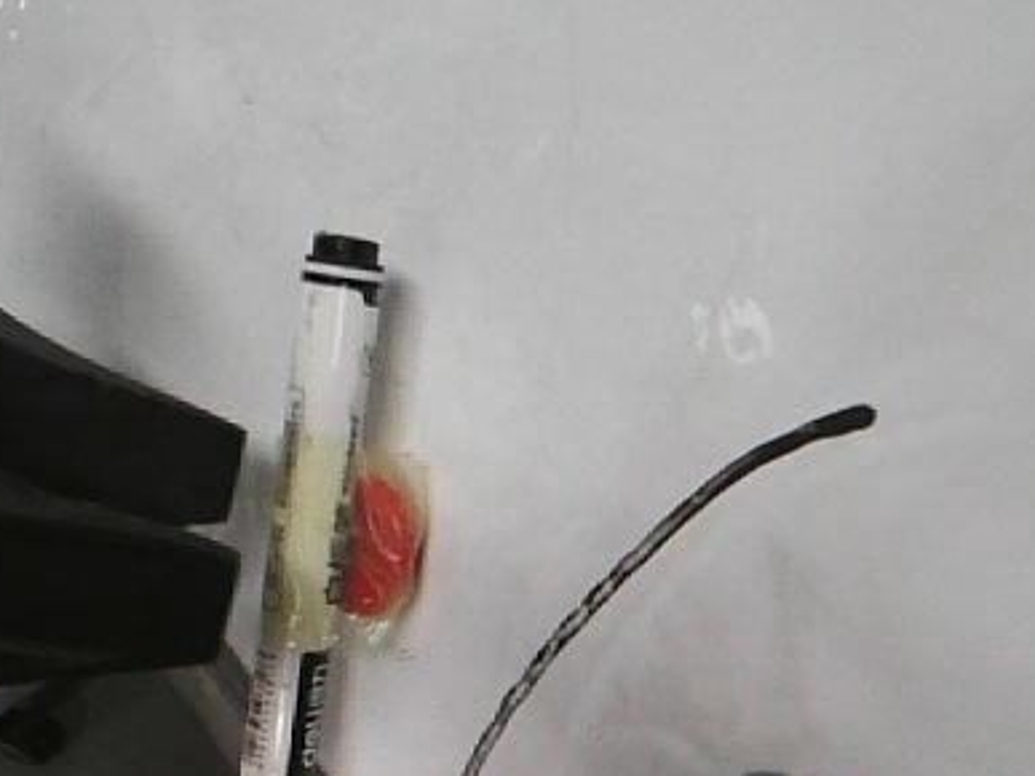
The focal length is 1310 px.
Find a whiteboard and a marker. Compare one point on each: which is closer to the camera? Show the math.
Whiteboard: at (707, 177), depth ≈ 22.5 cm
Marker: at (346, 276), depth ≈ 24.9 cm
Compare the depths: 22.5 < 24.9
Answer: whiteboard
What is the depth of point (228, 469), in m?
0.23
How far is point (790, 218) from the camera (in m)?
0.21
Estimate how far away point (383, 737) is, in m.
0.28
